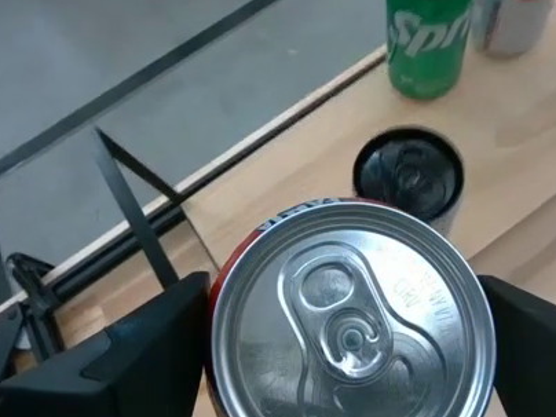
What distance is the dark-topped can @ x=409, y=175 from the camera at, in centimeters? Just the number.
22.0
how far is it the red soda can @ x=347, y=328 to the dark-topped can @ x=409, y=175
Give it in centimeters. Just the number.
15.1
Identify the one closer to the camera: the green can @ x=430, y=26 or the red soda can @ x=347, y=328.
red soda can
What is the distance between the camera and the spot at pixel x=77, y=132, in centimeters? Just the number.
162.7
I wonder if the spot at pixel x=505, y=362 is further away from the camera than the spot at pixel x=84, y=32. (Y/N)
N
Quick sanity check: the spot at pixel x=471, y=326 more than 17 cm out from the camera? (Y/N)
N
